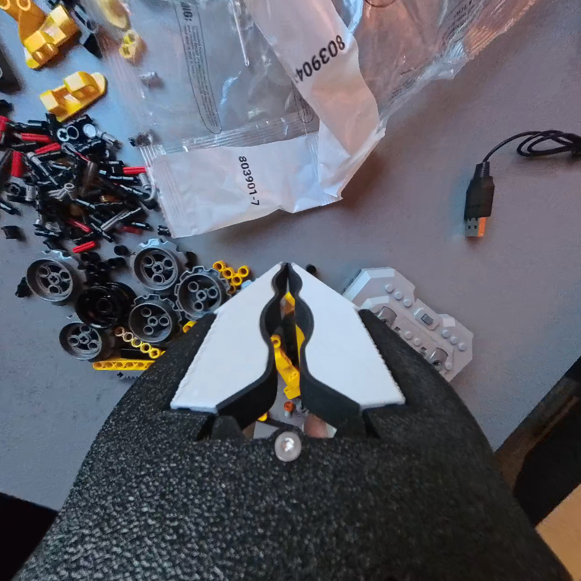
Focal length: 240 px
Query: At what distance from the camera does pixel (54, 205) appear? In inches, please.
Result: 6.4 in
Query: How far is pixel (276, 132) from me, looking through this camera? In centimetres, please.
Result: 16.0 cm
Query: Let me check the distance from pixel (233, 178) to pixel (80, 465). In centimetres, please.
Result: 28.2 cm
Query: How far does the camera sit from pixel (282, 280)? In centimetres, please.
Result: 12.4 cm
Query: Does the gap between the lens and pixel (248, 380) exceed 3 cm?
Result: Yes
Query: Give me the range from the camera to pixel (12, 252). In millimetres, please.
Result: 174 mm
